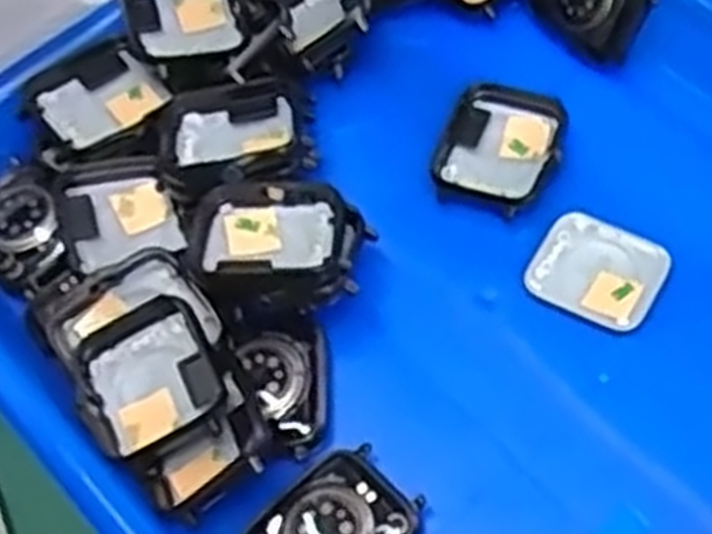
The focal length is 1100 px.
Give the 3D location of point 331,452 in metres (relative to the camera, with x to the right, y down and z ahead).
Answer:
(-0.006, 0.053, 0.316)

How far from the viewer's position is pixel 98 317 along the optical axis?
335 millimetres

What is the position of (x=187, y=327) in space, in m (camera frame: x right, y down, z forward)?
(-0.047, 0.018, 0.328)

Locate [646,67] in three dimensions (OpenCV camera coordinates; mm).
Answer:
(98, -67, 362)

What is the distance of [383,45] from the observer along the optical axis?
394 millimetres

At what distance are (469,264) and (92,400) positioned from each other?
0.383 ft

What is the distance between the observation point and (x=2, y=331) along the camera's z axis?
35.3 centimetres

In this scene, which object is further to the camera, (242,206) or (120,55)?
(120,55)

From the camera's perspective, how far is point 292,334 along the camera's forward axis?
338mm

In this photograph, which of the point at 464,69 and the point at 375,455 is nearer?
the point at 375,455

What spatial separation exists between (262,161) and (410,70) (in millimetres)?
74

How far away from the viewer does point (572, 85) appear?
0.366 metres

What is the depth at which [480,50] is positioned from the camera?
0.379 m

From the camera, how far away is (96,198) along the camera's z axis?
1.198 feet

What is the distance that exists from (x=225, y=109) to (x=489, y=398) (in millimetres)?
127

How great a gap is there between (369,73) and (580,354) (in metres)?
0.131

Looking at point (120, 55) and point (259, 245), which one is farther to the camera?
point (120, 55)

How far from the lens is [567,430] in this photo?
315 millimetres

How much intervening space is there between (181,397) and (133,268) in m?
0.043

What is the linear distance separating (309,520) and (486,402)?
0.062 meters

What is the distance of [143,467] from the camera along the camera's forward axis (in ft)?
1.021
